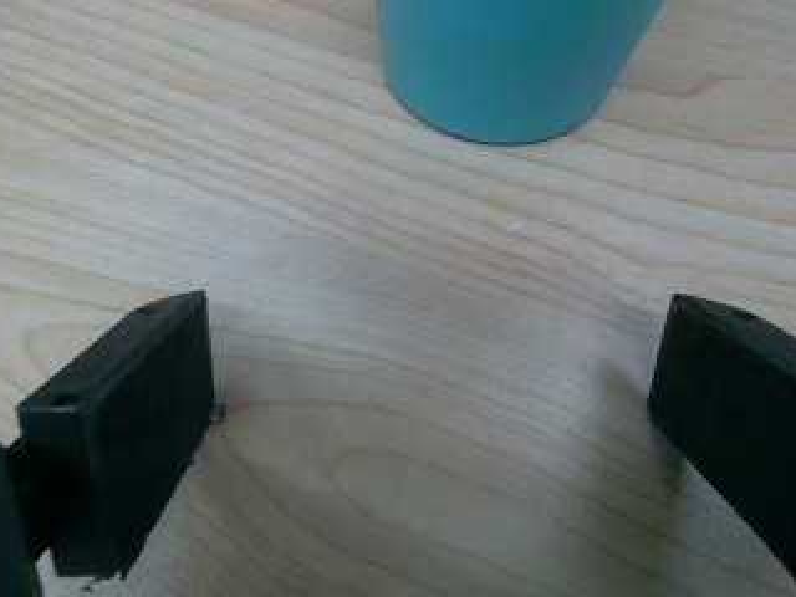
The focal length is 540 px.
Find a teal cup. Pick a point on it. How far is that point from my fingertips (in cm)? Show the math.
Where the fingertips would meet: pixel (420, 329), depth ≈ 11.2 cm
Teal cup: pixel (511, 63), depth ≈ 10.6 cm
Forward = object depth - fingertip depth = 10.6 - 11.2 = -0.6 cm
Right of the fingertips ≈ 1.8 cm
Down from the fingertips ≈ -5.3 cm
Straight-line distance = sqrt(forward^2 + right^2 + down^2) = sqrt((-0.6)^2 + 1.8^2 + (-5.3)^2) = 5.6 cm
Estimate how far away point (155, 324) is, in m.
0.075
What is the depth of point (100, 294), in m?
0.111
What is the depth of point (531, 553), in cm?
8.9
